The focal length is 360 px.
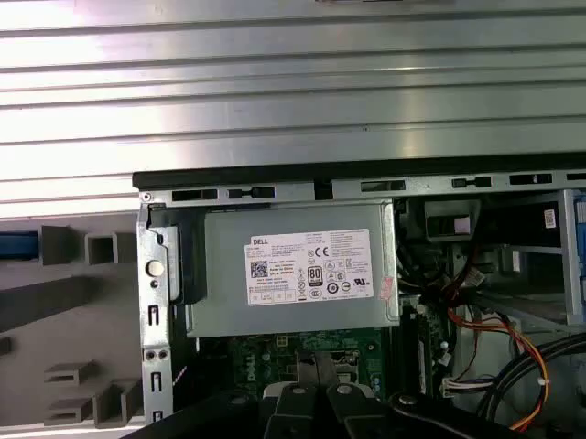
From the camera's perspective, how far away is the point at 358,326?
223 millimetres

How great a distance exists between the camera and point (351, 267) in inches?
8.79

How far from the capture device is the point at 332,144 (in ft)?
1.266

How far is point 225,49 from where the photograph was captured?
0.386 metres

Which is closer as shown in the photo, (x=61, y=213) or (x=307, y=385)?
(x=307, y=385)

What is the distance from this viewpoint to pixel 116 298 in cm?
37.1

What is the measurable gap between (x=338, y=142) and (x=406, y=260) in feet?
0.466

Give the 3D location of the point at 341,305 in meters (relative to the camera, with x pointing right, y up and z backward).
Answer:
(0.030, -0.050, -0.223)

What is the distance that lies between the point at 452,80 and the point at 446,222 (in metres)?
0.238

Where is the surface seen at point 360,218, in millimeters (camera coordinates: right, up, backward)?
(41, 4, -224)

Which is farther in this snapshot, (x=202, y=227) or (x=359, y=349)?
(x=359, y=349)

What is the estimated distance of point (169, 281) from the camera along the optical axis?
0.208 meters

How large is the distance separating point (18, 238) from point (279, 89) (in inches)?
11.21

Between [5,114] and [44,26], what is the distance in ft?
0.336

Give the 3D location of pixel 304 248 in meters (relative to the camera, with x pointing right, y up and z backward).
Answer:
(0.007, -0.015, -0.223)

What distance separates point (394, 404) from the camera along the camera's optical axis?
0.099m

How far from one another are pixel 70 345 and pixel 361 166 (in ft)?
1.138

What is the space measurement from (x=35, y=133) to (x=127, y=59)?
0.125 meters

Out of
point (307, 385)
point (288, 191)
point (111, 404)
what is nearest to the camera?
point (307, 385)

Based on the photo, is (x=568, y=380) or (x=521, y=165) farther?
(x=568, y=380)

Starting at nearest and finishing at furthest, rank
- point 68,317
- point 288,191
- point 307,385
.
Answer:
1. point 307,385
2. point 288,191
3. point 68,317

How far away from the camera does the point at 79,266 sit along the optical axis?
1.216 feet

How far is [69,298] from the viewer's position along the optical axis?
13.50 inches
